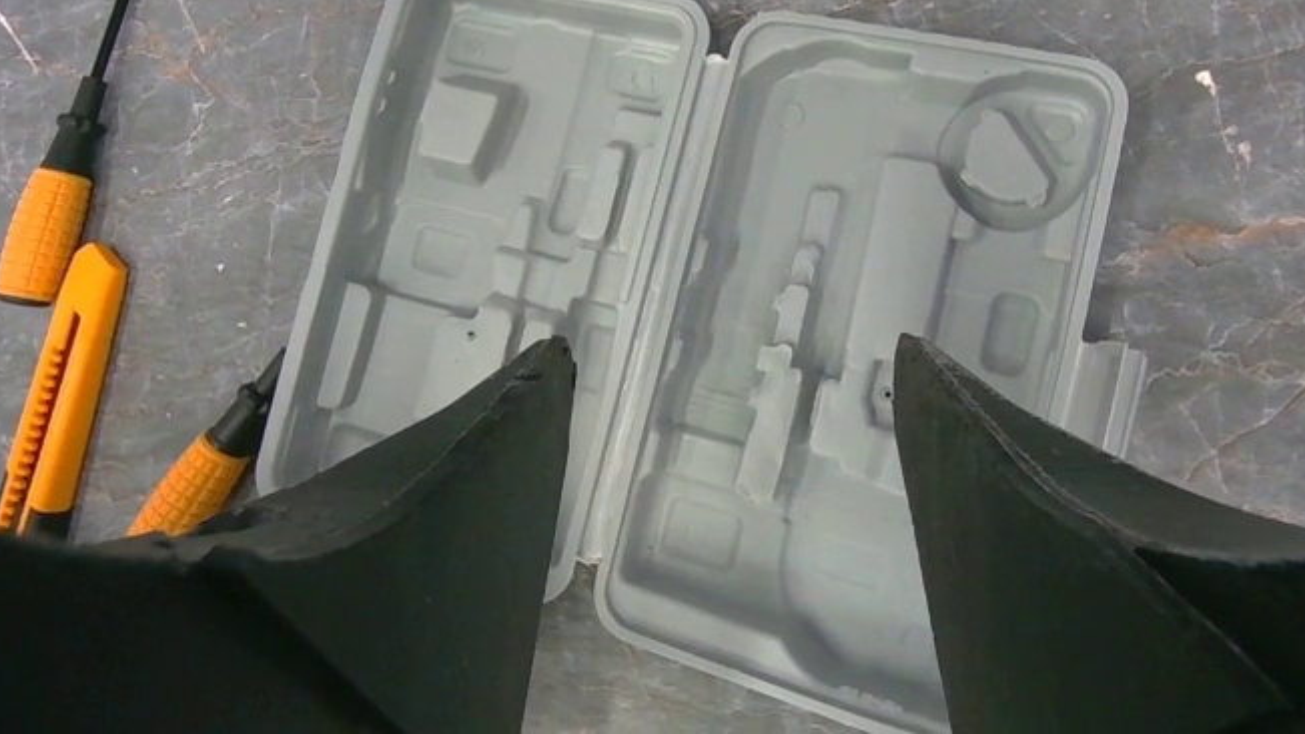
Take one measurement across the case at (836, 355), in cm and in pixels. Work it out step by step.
Real span ≈ 26.3 cm
Edges: (325, 215), (1128, 435)
Apparent span = √((1128 - 325)² + (435 - 215)²) = 833 px
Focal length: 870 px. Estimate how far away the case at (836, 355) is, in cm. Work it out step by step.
Depth = focal length · real span / apparent span = 870 · 26.3 / 833 = 27.5 cm
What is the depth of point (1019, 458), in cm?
9.1
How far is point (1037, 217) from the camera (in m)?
0.266
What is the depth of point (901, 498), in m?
0.270
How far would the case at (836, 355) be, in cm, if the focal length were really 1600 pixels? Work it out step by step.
Depth = focal length · real span / apparent span = 1600 · 26.3 / 833 = 50.5 cm
